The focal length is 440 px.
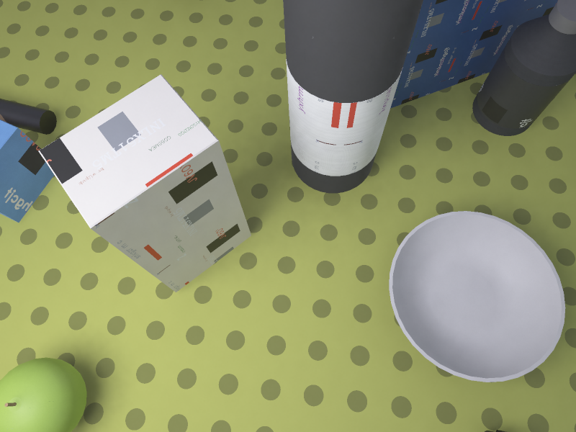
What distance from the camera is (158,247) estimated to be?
327 mm

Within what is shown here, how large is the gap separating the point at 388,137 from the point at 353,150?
118 millimetres

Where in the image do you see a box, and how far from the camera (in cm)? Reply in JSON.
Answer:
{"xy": [153, 183], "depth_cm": 26.2}

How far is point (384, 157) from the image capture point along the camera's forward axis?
0.469 metres

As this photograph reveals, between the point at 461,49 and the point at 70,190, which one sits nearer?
the point at 70,190

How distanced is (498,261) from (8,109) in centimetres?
53.3

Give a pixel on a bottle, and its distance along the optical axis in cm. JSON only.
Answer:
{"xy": [529, 72], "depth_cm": 38.9}

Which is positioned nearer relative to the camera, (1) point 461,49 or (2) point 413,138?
(1) point 461,49

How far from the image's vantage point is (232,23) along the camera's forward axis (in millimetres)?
546

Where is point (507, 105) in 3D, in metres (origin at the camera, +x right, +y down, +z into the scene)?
(0.217, -0.109, 0.433)

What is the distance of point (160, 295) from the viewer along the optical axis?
422 mm

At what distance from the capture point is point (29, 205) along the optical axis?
1.503 feet

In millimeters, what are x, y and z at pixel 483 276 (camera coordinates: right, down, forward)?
(185, 57, 415)

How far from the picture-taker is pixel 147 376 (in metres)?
0.395

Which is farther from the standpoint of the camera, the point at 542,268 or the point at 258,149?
the point at 258,149

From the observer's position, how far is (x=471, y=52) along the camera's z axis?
453 mm

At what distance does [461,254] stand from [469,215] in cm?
4.2

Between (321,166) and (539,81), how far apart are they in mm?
209

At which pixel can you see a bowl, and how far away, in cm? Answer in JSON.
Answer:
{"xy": [477, 297], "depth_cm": 40.8}

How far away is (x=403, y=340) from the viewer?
399 millimetres
